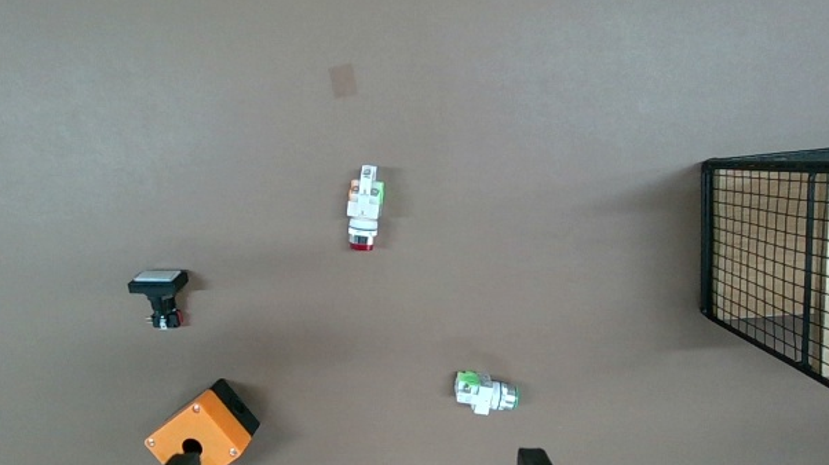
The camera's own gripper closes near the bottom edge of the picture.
Taken left-right from the claw, the orange block is located 0.173 meters to the left.
The forward distance from the fingertips along the approach axis to the orange block is 0.357 meters.
